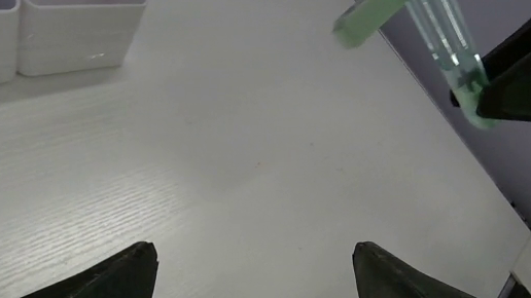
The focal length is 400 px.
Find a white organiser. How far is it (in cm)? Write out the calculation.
Pixel: (100, 6)
Endpoints: (22, 14), (145, 1)
Span in the image = √((145 - 22)² + (14 - 1)²) = 124 px
Physical span ≈ 9.0 cm
Distance = focal length · physical span / span in the image = 400 · 9.0 / 124 = 29.0 cm
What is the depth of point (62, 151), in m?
0.30
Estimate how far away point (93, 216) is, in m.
0.29
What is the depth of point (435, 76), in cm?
67.1
